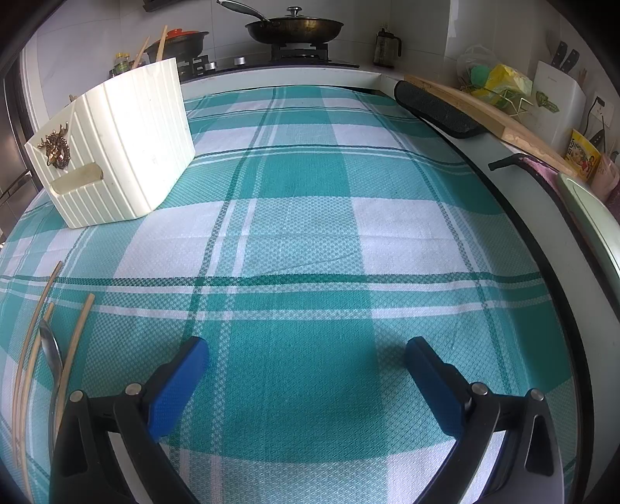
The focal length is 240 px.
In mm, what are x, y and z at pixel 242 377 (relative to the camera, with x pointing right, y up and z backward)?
(-30, -52, -102)

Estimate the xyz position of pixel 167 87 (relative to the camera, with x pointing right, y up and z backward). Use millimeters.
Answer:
(-125, 164, -141)

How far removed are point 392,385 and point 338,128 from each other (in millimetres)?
293

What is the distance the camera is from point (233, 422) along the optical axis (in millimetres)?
88

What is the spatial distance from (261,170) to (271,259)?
107 millimetres

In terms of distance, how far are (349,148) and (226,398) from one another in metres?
0.251

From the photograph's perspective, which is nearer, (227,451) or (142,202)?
(227,451)

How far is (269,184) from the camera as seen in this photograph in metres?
0.191

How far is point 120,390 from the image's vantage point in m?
0.089

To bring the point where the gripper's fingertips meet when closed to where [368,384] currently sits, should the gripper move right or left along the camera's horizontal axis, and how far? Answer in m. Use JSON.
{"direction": "right", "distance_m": 0.028}

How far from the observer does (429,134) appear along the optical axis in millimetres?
287

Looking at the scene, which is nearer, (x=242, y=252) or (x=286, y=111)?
(x=242, y=252)

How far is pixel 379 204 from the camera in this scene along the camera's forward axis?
0.575 feet

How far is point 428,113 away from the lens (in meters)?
0.277

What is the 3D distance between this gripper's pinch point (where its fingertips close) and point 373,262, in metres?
0.058

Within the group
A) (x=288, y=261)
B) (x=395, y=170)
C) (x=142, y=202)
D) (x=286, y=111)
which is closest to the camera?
(x=288, y=261)

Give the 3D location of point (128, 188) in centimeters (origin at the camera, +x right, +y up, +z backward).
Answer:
(-14.3, 6.4, -14.6)

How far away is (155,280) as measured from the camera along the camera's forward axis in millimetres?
134

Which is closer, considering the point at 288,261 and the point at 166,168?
the point at 288,261

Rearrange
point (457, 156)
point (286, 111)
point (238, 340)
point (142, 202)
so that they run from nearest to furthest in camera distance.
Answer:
point (238, 340), point (142, 202), point (457, 156), point (286, 111)

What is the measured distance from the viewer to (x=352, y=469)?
7.4cm

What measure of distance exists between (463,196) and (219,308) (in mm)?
233

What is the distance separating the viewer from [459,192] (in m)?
0.194

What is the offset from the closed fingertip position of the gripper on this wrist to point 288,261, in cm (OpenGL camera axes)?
(-1.2, 4.0, -1.3)

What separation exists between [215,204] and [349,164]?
129 mm

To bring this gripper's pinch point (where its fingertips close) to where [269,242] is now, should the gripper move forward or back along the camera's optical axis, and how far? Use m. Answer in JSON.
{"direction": "forward", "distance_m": 0.022}

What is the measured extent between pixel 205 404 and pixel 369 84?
651 mm
